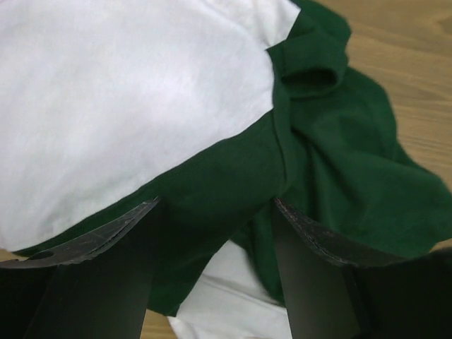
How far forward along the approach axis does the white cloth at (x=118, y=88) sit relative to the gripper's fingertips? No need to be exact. About 7 centimeters.
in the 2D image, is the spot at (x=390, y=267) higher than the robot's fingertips No.
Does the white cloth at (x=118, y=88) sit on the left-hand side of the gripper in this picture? Yes.
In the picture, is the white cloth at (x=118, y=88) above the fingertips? Yes.
